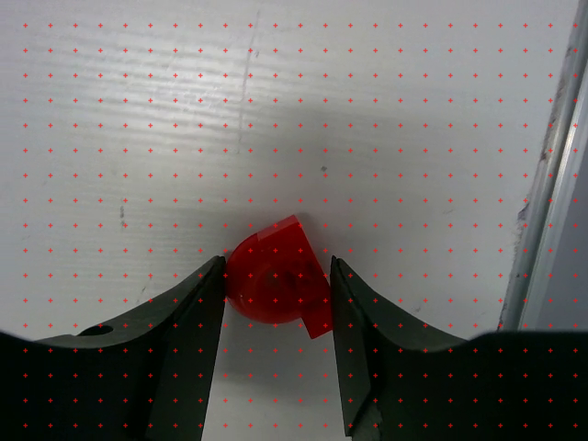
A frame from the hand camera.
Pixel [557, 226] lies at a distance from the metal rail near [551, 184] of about 0.026m.
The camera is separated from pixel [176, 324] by 0.084m.
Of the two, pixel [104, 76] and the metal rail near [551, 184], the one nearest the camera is pixel [104, 76].
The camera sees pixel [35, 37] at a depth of 0.127m.
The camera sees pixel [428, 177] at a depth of 0.150m.
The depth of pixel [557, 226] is 0.173m.
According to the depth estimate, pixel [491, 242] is 0.160m from the camera.
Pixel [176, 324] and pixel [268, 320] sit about 0.067m from each other.
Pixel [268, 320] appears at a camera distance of 0.147m.
